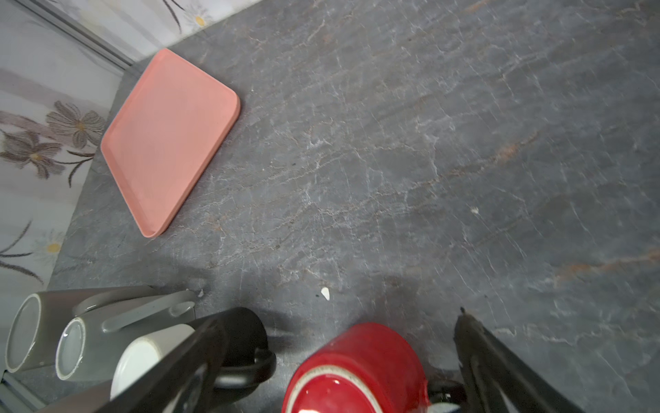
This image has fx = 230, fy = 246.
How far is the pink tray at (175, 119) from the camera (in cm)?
42.2
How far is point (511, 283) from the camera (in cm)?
18.6
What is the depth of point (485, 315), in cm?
18.7
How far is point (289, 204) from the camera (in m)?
0.293
